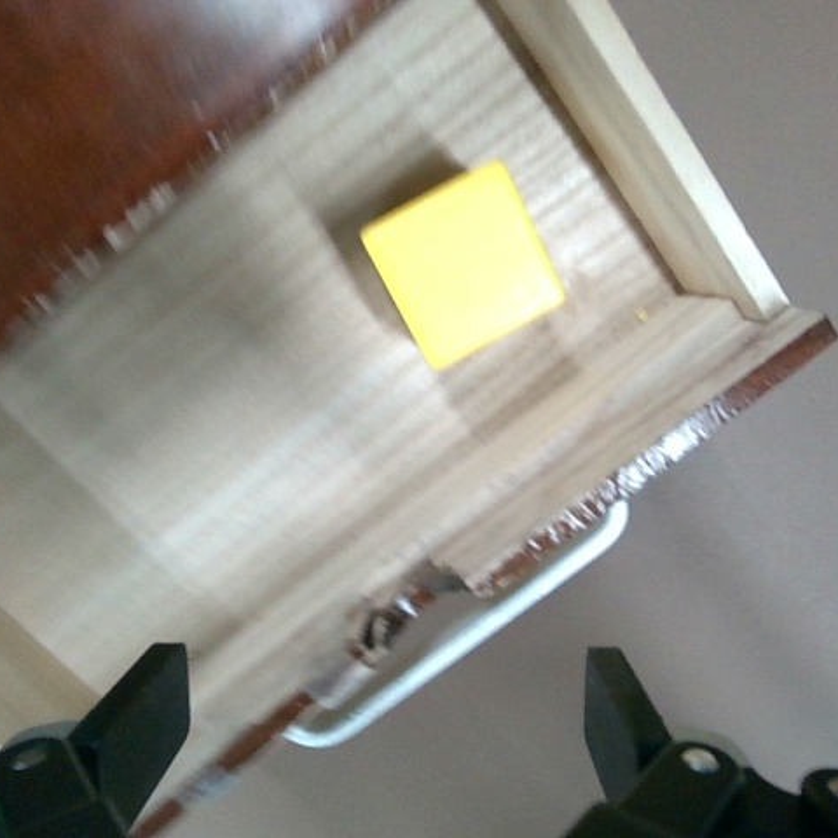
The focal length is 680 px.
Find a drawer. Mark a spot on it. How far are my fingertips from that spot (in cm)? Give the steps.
Where the fingertips would meet: at (387, 682), depth ≈ 16.4 cm
Drawer: at (220, 458), depth ≈ 26.9 cm
Forward = object depth - fingertip depth = 26.9 - 16.4 = 10.5 cm
Right of the fingertips ≈ -7.3 cm
Down from the fingertips ≈ -5.0 cm
Total distance = √(forward² + right² + down²) = √(10.5² + (-7.3)² + (-5.0)²) = 13.7 cm
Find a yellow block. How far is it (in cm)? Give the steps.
Position in the image: (461, 261)
Opposite edges: (427, 192), (503, 333)
Span in the image = √((503 - 427)² + (333 - 192)²) = 160 px
Physical span ≈ 5.0 cm
Depth = focal length · physical span / span in the image = 680 · 5.0 / 160 = 21.2 cm
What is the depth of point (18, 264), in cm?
16.6
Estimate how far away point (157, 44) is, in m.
0.16
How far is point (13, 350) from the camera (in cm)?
25.1
